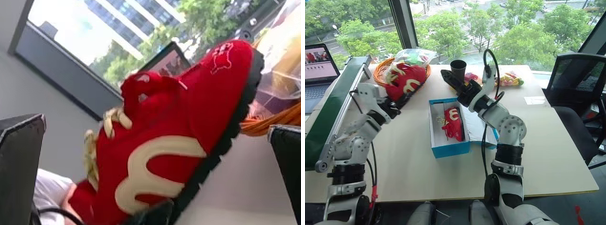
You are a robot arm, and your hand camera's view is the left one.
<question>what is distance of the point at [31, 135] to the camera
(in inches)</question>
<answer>3.6 inches.</answer>
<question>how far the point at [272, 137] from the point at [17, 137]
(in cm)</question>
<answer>6.9 centimetres.</answer>
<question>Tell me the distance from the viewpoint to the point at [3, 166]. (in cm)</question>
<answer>6.9 centimetres.</answer>
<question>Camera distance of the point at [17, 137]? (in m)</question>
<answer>0.079 metres.</answer>
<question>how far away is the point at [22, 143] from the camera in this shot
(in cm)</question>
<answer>8.2 centimetres.</answer>
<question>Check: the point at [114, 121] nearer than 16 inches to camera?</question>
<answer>Yep.</answer>
